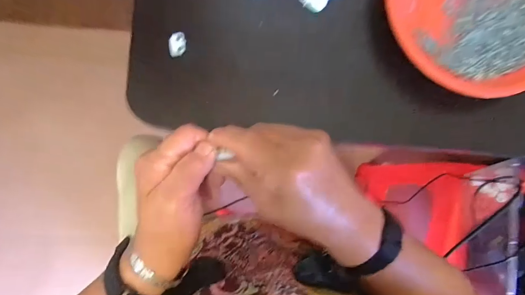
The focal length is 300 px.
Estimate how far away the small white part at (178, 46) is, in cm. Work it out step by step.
Endpoints: (177, 31), (177, 57)
Physical span: about 2.5 cm
Apparent span = 57 - 31 = 26 px
Depth = focal length * physical span / apparent span = 300 * 2.5 / 26 = 28.8 cm
